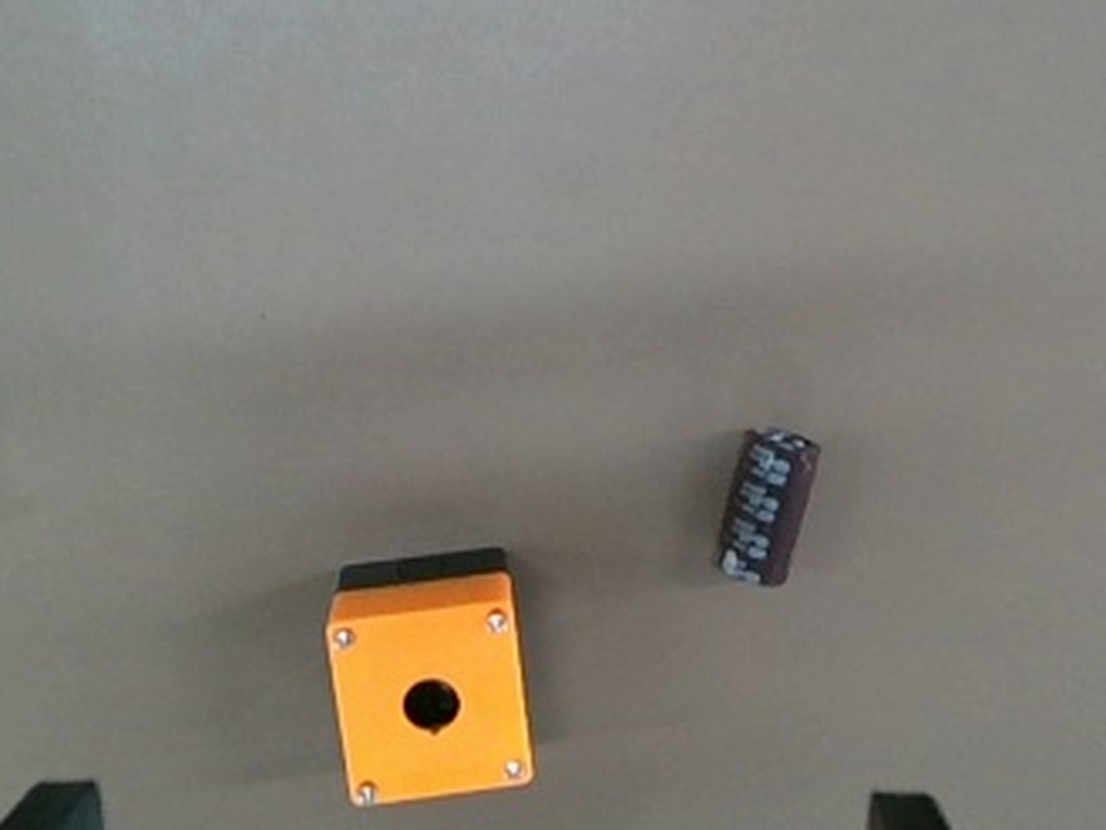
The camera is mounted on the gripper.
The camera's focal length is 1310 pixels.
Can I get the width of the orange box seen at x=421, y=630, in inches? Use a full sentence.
The real width of the orange box seen at x=421, y=630 is roughly 2.8 in.
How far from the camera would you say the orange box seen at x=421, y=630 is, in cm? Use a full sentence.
The estimated depth of the orange box seen at x=421, y=630 from the camera is 49.7 cm.
